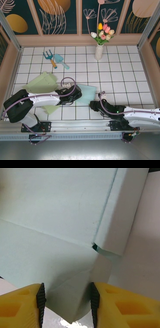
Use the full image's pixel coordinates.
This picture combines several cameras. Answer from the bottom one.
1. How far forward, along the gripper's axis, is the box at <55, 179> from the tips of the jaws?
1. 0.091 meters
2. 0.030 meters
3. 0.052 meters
3. 0.052 meters
